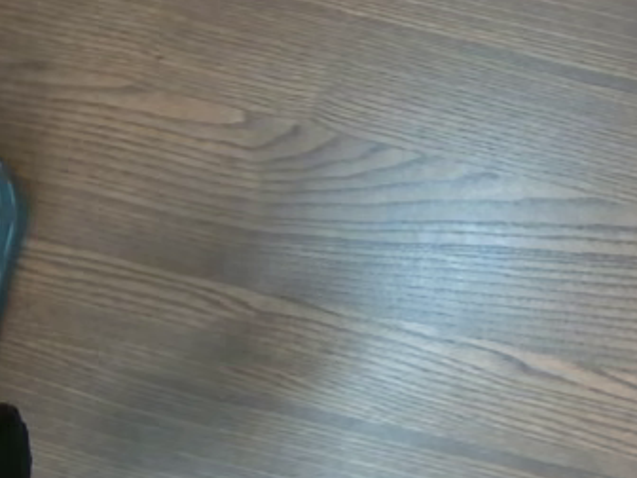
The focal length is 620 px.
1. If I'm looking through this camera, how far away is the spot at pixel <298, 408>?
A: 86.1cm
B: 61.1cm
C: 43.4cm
C
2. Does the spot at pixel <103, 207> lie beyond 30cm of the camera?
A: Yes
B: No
A
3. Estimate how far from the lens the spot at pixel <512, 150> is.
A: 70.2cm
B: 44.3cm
B
